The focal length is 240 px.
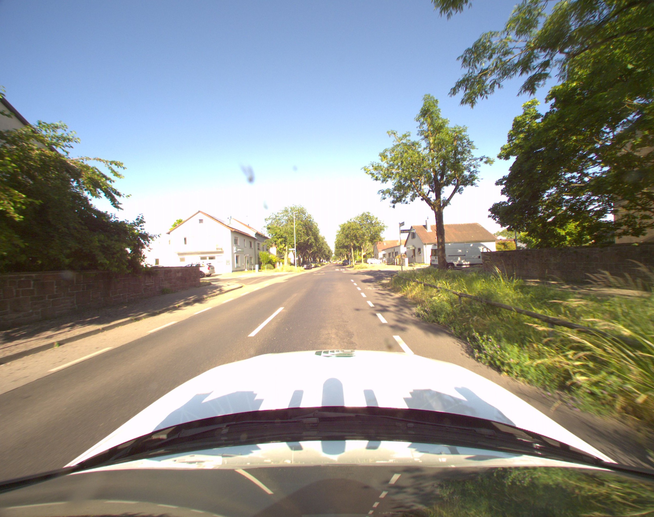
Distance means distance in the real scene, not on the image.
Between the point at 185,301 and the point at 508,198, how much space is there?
15.1 metres

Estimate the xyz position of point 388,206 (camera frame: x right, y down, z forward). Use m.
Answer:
(3.01, -2.60, 12.89)

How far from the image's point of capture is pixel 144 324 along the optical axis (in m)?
6.78

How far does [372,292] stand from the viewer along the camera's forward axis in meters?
10.6

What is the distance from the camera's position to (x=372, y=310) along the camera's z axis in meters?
7.18

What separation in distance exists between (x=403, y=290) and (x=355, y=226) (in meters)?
23.5

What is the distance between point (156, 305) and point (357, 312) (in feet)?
25.5

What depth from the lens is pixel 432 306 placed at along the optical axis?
18.8ft

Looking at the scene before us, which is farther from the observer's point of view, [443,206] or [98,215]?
[443,206]

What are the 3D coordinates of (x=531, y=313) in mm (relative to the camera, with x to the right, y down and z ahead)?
(3065, 853, 3746)

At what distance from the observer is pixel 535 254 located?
11.7m

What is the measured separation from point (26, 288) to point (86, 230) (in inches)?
81.9

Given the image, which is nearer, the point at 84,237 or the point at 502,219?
the point at 84,237

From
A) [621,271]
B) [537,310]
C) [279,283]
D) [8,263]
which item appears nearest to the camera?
[537,310]

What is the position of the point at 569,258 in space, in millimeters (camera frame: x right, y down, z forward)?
(9769, 43, 10033)

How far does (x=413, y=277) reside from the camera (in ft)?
35.6

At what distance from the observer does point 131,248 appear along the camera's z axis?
26.6 feet

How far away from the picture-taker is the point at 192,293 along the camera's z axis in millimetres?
12376

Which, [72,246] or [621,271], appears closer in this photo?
[72,246]

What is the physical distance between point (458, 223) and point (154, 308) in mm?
40054

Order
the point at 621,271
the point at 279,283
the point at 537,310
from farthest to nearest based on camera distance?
the point at 279,283, the point at 621,271, the point at 537,310

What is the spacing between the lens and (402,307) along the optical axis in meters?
7.45

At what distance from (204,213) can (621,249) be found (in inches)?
1531
